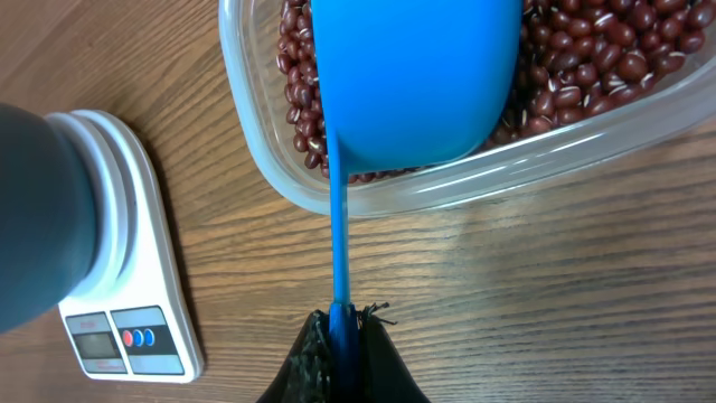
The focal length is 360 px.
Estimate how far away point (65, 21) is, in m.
0.32
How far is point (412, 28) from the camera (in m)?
0.09
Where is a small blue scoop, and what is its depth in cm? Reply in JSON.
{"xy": [416, 56], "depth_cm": 9.4}
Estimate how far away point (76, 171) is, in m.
0.24
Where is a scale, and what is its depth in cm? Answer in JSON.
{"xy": [123, 309], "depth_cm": 27.8}
